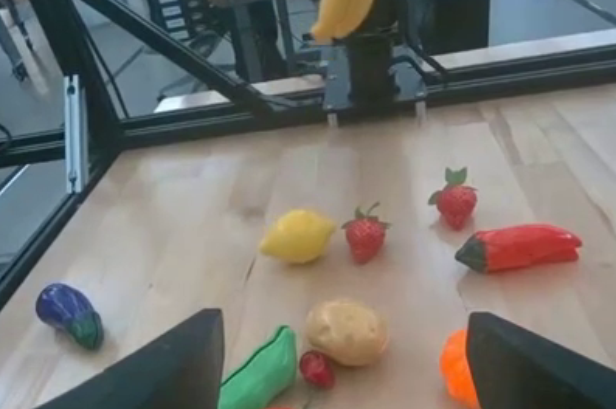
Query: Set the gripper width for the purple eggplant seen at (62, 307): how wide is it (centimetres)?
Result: roughly 3.0 centimetres
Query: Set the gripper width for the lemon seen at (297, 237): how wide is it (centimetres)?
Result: roughly 4.6 centimetres
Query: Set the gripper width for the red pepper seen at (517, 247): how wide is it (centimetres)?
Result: roughly 2.9 centimetres
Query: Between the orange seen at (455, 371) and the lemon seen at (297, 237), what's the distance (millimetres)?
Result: I get 179 millimetres.
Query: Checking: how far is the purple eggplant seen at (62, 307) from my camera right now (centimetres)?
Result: I'd say 38.7 centimetres.
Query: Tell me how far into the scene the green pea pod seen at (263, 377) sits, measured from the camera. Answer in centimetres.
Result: I'd estimate 30.3 centimetres.
